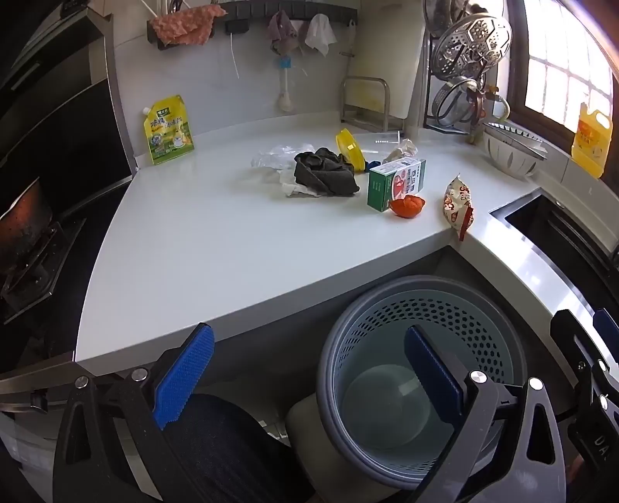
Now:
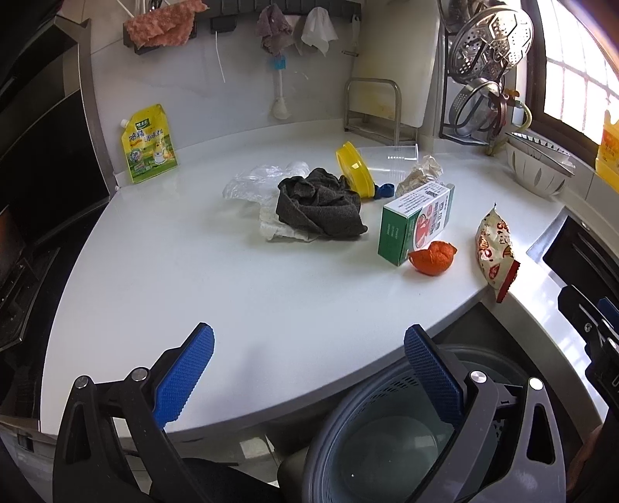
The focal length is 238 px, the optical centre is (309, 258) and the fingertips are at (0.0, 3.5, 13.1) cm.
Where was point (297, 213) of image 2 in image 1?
[310, 175]
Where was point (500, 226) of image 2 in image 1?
[462, 189]
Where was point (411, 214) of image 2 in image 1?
[388, 174]
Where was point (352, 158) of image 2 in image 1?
[348, 141]
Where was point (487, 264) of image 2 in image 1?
[449, 212]
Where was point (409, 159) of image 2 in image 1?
[393, 143]
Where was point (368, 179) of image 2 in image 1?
[360, 157]
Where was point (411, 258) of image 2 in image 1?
[391, 205]
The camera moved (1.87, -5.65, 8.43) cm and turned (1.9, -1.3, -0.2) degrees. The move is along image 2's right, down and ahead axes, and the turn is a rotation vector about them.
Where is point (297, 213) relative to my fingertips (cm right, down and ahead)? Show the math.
Same point in image 1: (310, 175)
Lens distortion: too large to triangulate
Depth ≈ 21.1 cm
Right of the camera = (x - centre x) × depth / focal length = (297 - 309) × 21.1 / 238 = -1.1 cm
Down from the camera = (y - centre y) × depth / focal length = (213 - 258) × 21.1 / 238 = -4.0 cm
Offset = (right, down, depth) - fingertips = (-1.1, -4.0, 21.1) - (0.0, 3.5, 13.1) = (-1.1, -7.5, 8.0) cm
Between the fingers? no
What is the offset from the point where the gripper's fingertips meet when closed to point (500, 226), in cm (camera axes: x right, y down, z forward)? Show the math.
Same point in image 1: (462, 189)
Lens distortion: too large to triangulate
Depth ≈ 20.2 cm
Right of the camera ≈ 21.5 cm
Down from the camera ≈ -3.6 cm
Offset = (right, down, depth) - fingertips = (21.5, -3.6, 20.2) - (0.0, 3.5, 13.1) = (21.5, -7.1, 7.1) cm
Between the fingers? no
